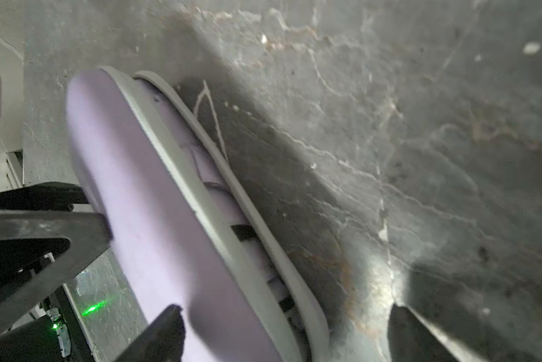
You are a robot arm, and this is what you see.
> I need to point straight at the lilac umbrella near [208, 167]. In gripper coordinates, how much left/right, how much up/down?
Aligning the claw with the lilac umbrella near [208, 167] in the gripper frame takes 3.9cm left and 2.6cm up.
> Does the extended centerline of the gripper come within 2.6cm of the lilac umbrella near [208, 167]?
no
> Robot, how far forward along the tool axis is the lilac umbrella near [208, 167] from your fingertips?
The axial distance from the jaws to the lilac umbrella near [208, 167] is 5.2cm.
